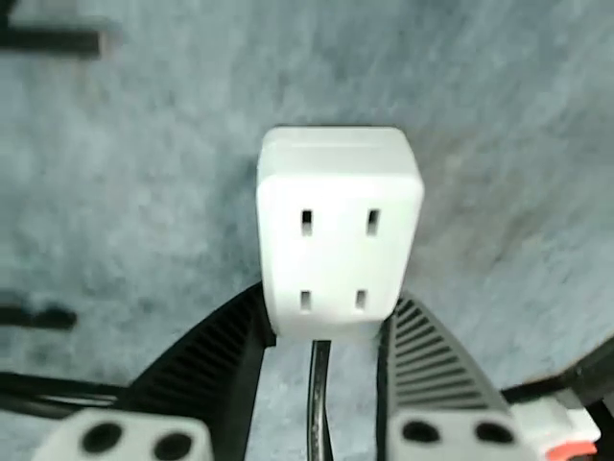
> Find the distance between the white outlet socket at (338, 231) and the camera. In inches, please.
3.2 inches or so.
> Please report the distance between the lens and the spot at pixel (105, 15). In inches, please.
Around 2.5 inches.
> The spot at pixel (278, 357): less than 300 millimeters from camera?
Yep.
